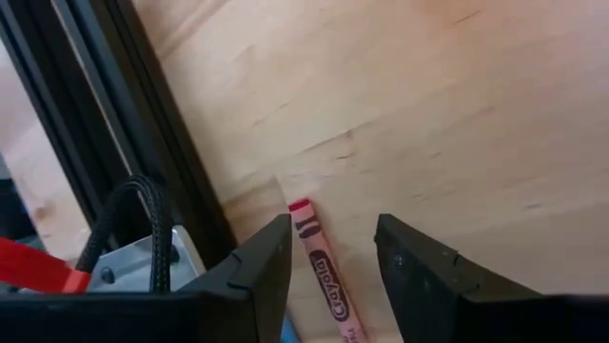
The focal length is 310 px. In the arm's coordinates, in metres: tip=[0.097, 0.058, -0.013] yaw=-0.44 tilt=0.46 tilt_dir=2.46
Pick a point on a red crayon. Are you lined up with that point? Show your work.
Red crayon: pixel (324, 276)
Going straight down, the gripper lands at: (339, 224)
Gap right in the image ≈ -0.005 m
Gap up in the image ≈ -0.021 m
Image right, in the arm's axes = (cos(yaw), sin(yaw)) = (cos(-0.44), sin(-0.44)) = (0.905, -0.426)
Image up, in the arm's axes = (-sin(yaw), cos(yaw)) = (0.426, 0.905)
Move = gap right · image right + gap up · image up = -0.005 · (0.905, -0.426) + (-0.021) · (0.426, 0.905) = (-0.013, -0.017) m
Goal = tip + move = (0.097, 0.058) + (-0.013, -0.017) = (0.084, 0.041) m
Length of the move = √((-0.013)² + (-0.017)²) = 0.021 m
Lined up (within 0.02 m)? 0.021 ≥ 0.02, so no
